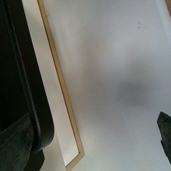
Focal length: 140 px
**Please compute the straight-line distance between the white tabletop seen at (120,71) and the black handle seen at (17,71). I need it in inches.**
6.0

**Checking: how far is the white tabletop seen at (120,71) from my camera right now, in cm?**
21.0

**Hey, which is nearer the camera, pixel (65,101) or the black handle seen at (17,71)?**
black handle seen at (17,71)

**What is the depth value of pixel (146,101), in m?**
0.197

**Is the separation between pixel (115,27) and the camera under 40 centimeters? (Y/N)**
Y.

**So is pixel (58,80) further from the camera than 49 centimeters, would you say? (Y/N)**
N.

